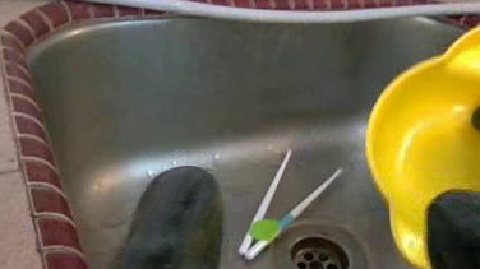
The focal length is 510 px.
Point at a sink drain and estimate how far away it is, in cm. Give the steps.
Position in the image: (318, 255)
Opposite edges: (276, 258), (365, 258)
Span in pixels = 365 − 276 = 89 px
Real span ≈ 7.8 cm
Depth = focal length × real span ÷ span in pixels = 510 × 7.8 ÷ 89 = 44.7 cm
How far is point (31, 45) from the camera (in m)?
0.32
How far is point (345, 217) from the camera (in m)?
0.48
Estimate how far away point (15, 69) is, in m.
0.29
